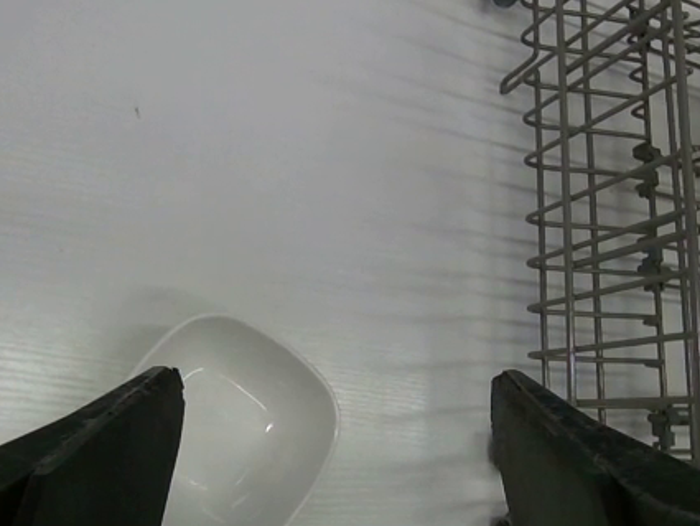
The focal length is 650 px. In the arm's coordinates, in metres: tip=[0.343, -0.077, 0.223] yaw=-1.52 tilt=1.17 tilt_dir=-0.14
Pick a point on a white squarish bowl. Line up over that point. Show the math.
White squarish bowl: pixel (236, 432)
Spot straight below the gripper: (189, 427)
Error right in the image ≈ 0.024 m
Error up in the image ≈ -0.003 m
Image right, in the arm's axes = (cos(yaw), sin(yaw)) = (cos(-1.52), sin(-1.52)) = (0.051, -0.999)
Image up, in the arm's axes = (-sin(yaw), cos(yaw)) = (0.999, 0.051)
Move = error right * image right + error up * image up = 0.024 * (0.051, -0.999) + (-0.003) * (0.999, 0.051) = (-0.002, -0.024) m
New position = tip + move = (0.343, -0.077) + (-0.002, -0.024) = (0.341, -0.101) m
Distance to move = sqrt((-0.002)^2 + (-0.024)^2) = 0.024 m
Lined up before moving (within 0.02 m)? 0.024 >= 0.02, so no
